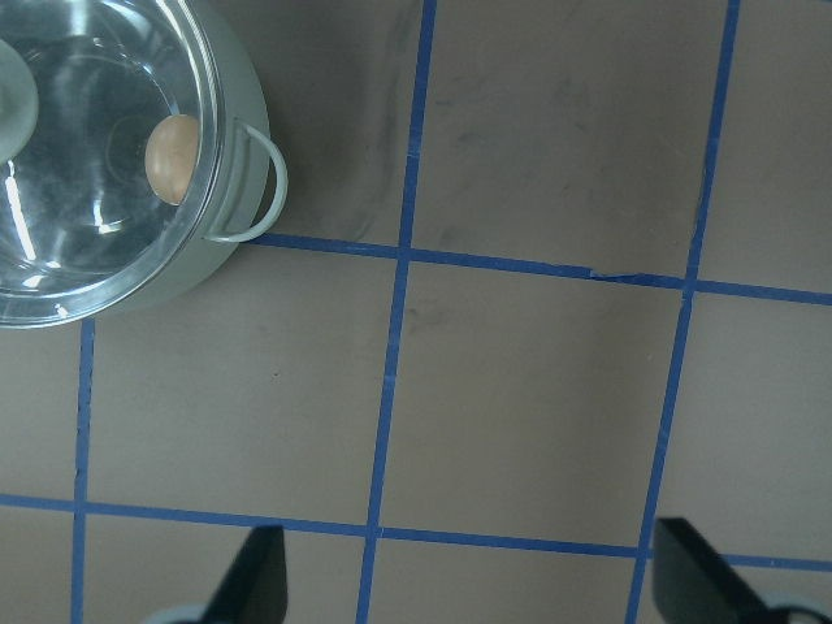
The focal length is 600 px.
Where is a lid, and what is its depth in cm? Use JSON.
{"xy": [96, 72], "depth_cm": 41.6}
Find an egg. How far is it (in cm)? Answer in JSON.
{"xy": [172, 148], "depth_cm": 39.3}
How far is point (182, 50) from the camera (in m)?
0.337
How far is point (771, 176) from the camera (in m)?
0.486
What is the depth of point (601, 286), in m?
0.493
